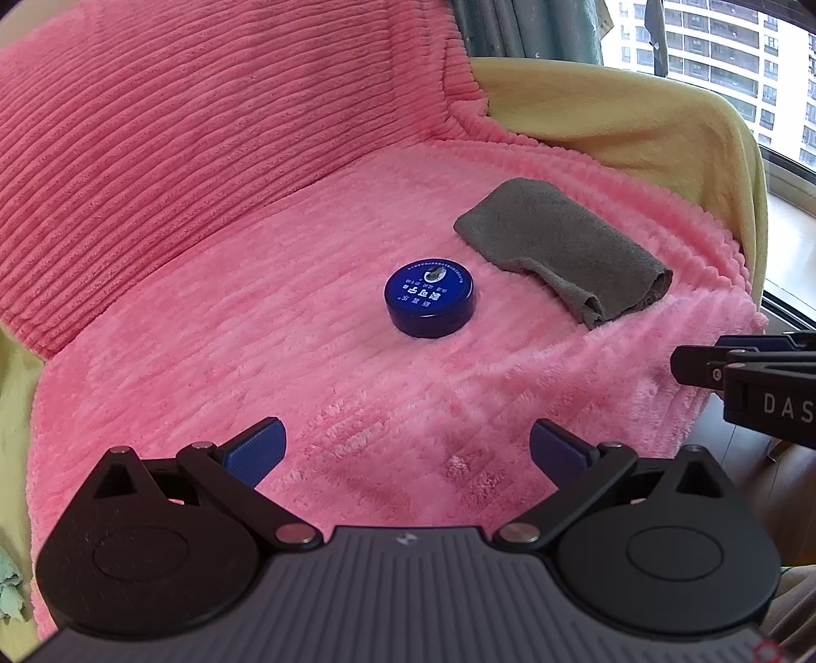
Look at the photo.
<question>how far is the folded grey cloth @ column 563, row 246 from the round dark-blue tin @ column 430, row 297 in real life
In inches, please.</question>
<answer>About 4.7 inches, straight-line.</answer>
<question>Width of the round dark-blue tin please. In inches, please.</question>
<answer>Somewhere near 2.5 inches.</answer>
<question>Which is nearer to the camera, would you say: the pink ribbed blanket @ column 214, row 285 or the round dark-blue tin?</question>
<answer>The round dark-blue tin is closest.</answer>
